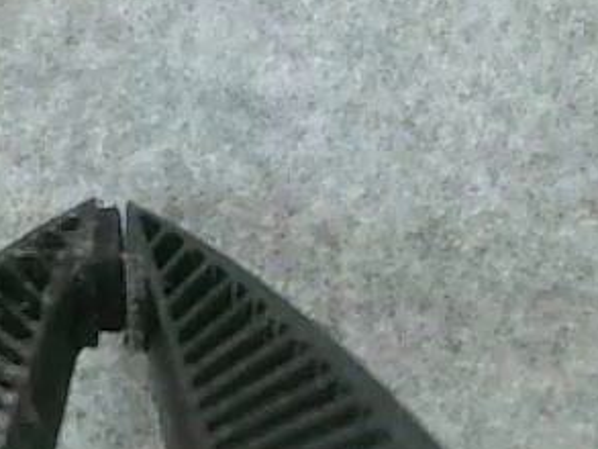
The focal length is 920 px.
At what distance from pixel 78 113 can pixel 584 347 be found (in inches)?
3.34

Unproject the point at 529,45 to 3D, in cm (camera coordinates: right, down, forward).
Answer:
(3.6, -2.8, 14.8)

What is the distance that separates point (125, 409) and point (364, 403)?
0.176 ft

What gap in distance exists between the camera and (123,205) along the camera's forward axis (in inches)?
5.32

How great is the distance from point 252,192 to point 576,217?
0.166 ft

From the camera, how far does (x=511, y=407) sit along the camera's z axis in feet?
0.494

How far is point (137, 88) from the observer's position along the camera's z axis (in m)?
0.135

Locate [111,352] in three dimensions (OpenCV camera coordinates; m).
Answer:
(-0.027, 0.019, 0.136)

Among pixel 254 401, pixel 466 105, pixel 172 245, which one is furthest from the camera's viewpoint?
pixel 466 105

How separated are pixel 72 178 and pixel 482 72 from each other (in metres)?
0.065

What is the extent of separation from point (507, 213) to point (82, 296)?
6.9 centimetres

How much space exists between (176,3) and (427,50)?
0.129ft

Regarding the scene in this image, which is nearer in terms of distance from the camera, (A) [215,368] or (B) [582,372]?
(A) [215,368]

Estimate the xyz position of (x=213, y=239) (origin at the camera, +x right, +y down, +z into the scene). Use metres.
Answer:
(-0.013, 0.002, 0.139)

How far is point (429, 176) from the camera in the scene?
146 mm

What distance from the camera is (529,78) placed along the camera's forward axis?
0.148m

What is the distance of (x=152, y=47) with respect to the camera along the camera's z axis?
0.135 m

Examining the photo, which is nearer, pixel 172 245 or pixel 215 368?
pixel 215 368

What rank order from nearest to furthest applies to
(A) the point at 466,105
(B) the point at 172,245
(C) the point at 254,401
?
(C) the point at 254,401 < (B) the point at 172,245 < (A) the point at 466,105

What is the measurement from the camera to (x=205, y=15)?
0.137 m

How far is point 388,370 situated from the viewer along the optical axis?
0.146 metres

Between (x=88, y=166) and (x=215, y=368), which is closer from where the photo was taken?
(x=215, y=368)

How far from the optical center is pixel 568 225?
151 millimetres
